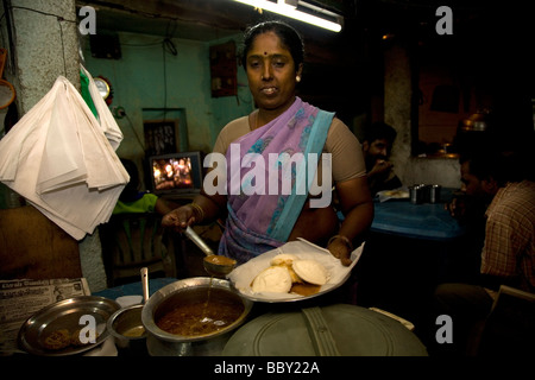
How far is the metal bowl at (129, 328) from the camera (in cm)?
139.7
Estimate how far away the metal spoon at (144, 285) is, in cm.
159.0
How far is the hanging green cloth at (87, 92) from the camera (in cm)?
232.1
